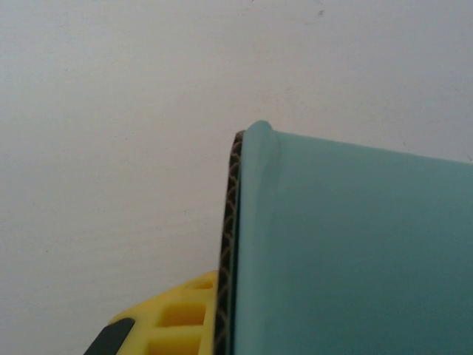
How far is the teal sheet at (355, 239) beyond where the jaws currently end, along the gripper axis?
3.3 centimeters
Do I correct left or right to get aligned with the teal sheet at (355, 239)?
Right
